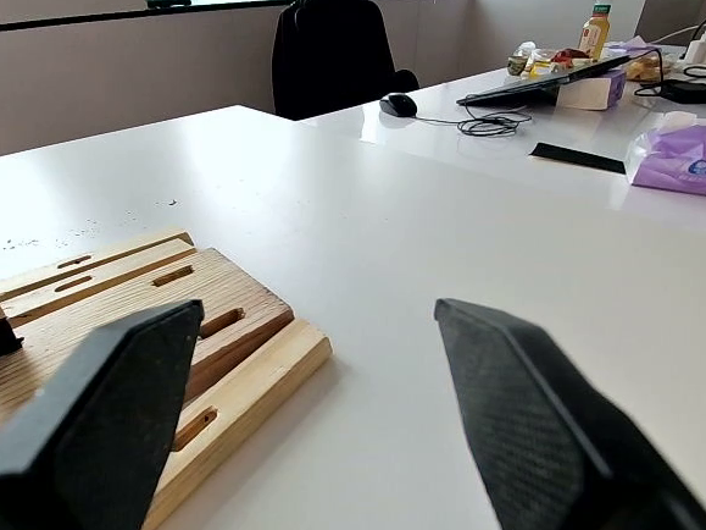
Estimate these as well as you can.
Give the depth of point (x=684, y=520) relative to the camera. Use cm.
4.2 cm
Between point (x=473, y=189) and point (x=300, y=281), which is nearer the lens?
Point (x=300, y=281)
Is it the case that point (x=570, y=83) is closer to the camera than point (x=501, y=349)? Write 1 for yes and 0 for no.
0
Looking at this photo, what's the depth of point (x=507, y=297)? Use cm.
32.3 cm
What's the distance from my viewpoint to point (x=315, y=225)? Use cm.
43.7 cm
